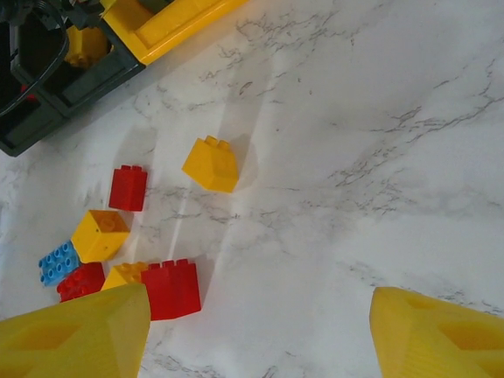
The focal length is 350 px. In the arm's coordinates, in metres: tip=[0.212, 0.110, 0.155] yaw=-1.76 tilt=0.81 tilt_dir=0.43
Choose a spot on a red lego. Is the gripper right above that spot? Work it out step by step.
Red lego: pixel (172, 288)
Spot straight below the gripper: (382, 268)
Error right in the picture ≈ -0.147 m
Error up in the picture ≈ -0.019 m
Picture right, in the arm's axes = (cos(yaw), sin(yaw)) = (cos(-1.76), sin(-1.76)) = (-0.188, -0.982)
Picture up, in the arm's axes = (-sin(yaw), cos(yaw)) = (0.982, -0.188)
Move = error right * picture right + error up * picture up = -0.147 * (-0.188, -0.982) + (-0.019) * (0.982, -0.188) = (0.009, 0.148) m
New position = tip + move = (0.212, 0.110) + (0.009, 0.148) = (0.221, 0.258) m
Distance to move = sqrt(0.009^2 + 0.148^2) = 0.148 m
Lined up (within 0.02 m)? 0.148 >= 0.02, so no
